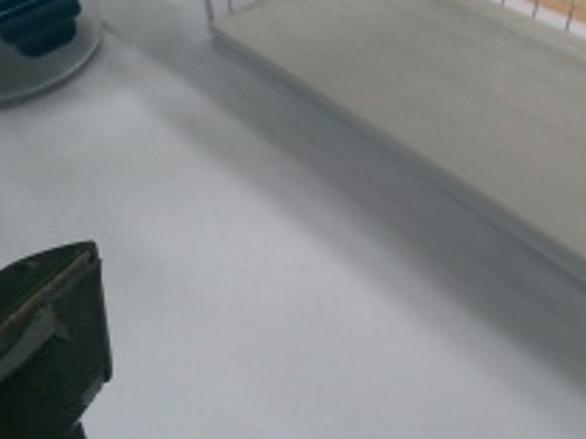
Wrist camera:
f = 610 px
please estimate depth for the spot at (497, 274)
approx. 273 mm
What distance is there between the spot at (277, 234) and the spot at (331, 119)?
approx. 93 mm
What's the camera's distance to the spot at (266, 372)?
approx. 252 mm
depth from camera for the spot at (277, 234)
approx. 304 mm
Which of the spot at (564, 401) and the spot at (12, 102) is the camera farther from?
the spot at (12, 102)
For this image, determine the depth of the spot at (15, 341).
approx. 70 mm
